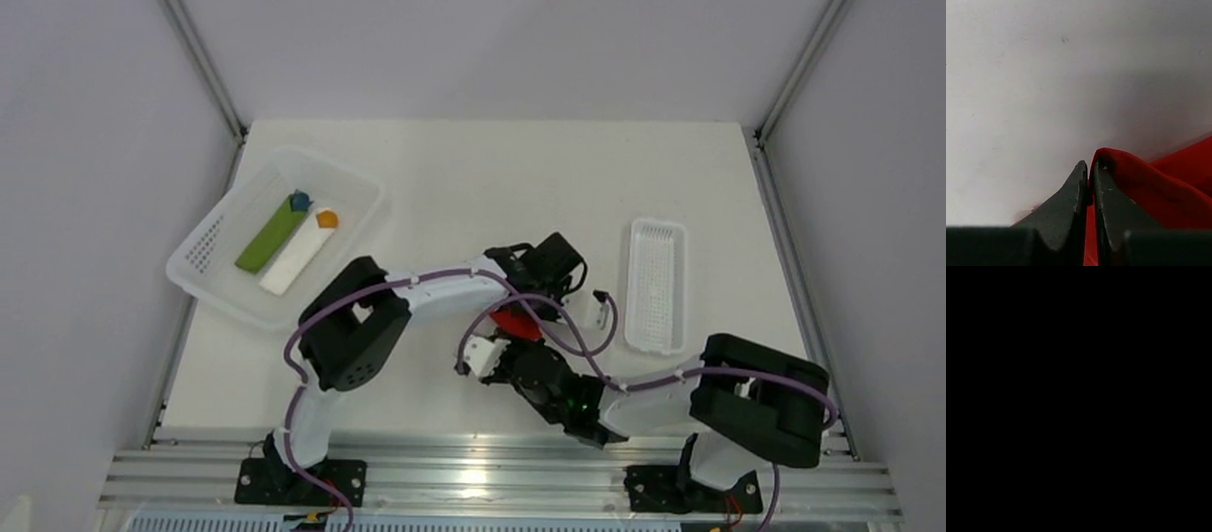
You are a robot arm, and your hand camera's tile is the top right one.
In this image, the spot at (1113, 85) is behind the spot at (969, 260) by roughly 0.11 m.
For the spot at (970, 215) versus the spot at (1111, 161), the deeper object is the spot at (970, 215).
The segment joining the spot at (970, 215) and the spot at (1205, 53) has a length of 0.20 m.
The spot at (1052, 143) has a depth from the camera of 0.18 m.
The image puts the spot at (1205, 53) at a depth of 0.12 m.
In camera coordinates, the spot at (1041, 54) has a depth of 0.15 m.
